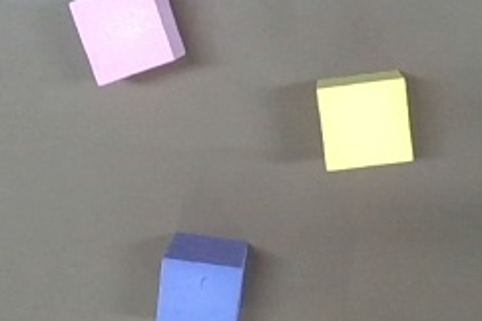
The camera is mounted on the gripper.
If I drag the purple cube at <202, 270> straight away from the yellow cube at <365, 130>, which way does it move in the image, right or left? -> left
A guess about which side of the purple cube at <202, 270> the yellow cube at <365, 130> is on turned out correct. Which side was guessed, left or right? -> right
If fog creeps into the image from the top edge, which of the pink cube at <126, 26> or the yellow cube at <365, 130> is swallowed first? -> the pink cube
